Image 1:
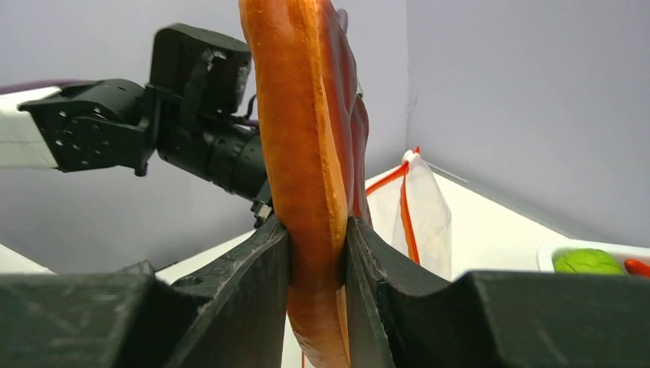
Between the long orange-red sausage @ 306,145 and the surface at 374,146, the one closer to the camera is the long orange-red sausage @ 306,145.
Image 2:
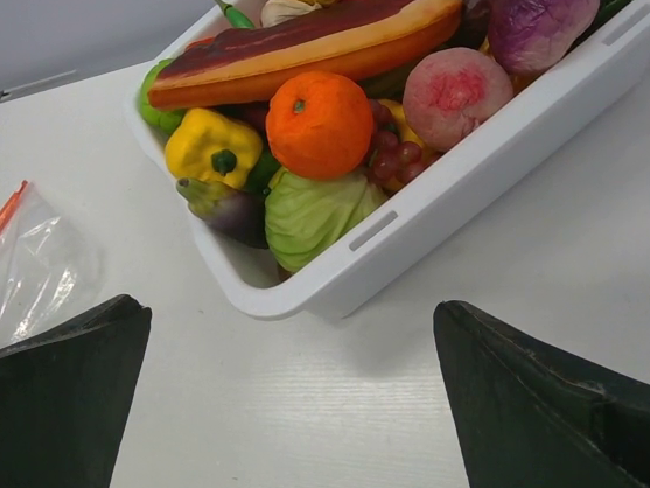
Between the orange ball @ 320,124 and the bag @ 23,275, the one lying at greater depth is the bag.
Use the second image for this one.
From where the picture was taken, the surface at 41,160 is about 74.0 centimeters away.
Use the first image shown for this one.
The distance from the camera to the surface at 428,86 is 85.2 centimeters.
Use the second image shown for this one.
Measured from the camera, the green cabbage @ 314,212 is 36.0 centimeters away.
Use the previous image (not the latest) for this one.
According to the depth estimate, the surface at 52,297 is 3.2 centimeters from the camera.
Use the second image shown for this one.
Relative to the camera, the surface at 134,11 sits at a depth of 70.8 centimeters.
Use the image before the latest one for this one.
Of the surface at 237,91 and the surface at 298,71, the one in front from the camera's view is the surface at 298,71.
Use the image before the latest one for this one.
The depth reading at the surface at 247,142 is 27.4 centimeters.
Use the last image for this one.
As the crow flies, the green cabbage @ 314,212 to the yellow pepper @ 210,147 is 10.6 centimeters.
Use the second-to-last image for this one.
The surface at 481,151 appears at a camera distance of 77.7 centimeters.
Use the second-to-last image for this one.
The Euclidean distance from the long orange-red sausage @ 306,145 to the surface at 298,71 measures 2.2 centimeters.
